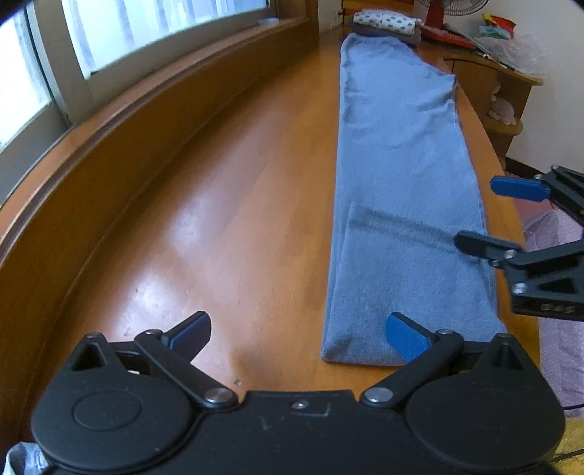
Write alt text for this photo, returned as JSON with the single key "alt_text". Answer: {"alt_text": "Wrist-camera view of folded blue fabric on a glossy wooden tabletop near a window, with black gripper fingers in view"}
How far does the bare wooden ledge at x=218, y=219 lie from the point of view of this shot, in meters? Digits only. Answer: 0.234
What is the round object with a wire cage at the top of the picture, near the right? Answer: It looks like an electric fan.
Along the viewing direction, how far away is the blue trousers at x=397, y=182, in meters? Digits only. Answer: 0.247
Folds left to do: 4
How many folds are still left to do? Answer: 4 folds
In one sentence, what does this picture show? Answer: A long piece of blue cloth lies partly folded on a shiny wooden surface beside a window, with black gripper parts in the foreground and at the right.
